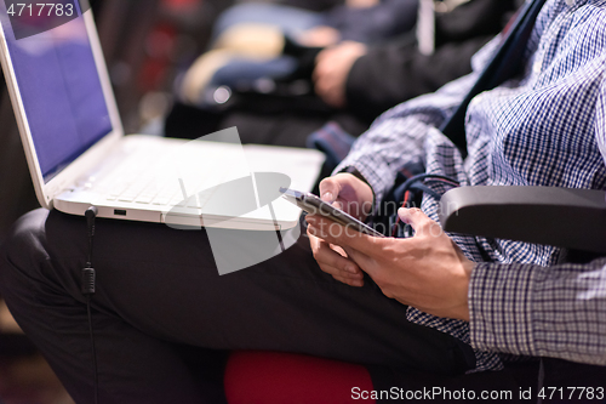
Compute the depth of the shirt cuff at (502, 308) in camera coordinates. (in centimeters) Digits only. 56.3
